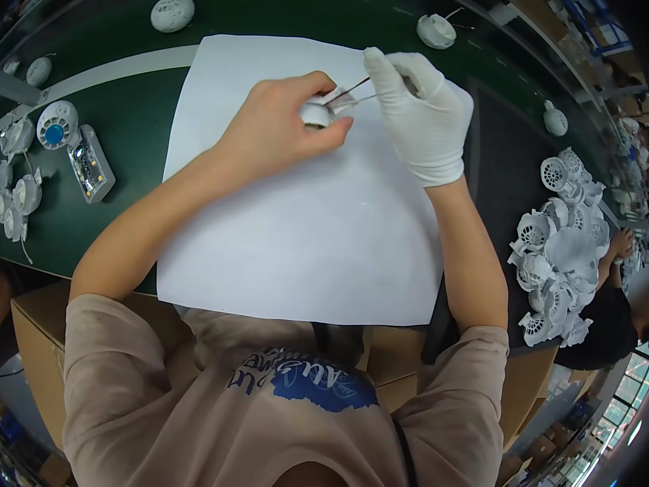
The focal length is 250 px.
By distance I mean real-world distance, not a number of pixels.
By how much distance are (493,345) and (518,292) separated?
0.637 ft

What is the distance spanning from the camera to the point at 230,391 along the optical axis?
21.9 cm

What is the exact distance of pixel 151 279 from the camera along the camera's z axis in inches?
10.41

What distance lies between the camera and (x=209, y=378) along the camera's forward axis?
233mm

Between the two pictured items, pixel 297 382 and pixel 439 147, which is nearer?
pixel 439 147

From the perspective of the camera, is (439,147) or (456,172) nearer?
(439,147)

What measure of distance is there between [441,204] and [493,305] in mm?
143

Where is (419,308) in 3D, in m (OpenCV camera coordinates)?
(0.131, 0.088, 0.318)

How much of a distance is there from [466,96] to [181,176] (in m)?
0.244

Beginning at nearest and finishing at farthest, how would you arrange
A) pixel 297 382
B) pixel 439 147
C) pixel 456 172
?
pixel 439 147, pixel 456 172, pixel 297 382

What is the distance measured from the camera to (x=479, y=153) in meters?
0.280

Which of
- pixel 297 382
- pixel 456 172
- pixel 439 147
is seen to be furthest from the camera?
pixel 297 382

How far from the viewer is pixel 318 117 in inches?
7.67

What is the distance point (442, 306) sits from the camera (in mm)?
312

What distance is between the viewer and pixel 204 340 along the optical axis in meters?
0.419

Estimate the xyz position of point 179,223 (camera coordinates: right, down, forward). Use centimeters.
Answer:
(-12.9, -1.9, 19.5)

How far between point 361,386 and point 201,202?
0.255 metres

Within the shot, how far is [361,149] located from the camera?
269mm

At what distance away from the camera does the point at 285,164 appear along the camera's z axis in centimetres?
19.7

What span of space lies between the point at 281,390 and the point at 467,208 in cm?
25.3

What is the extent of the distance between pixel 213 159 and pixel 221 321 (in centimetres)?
34.3

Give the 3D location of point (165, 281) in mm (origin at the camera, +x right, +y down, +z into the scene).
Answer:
(-190, 46, 254)
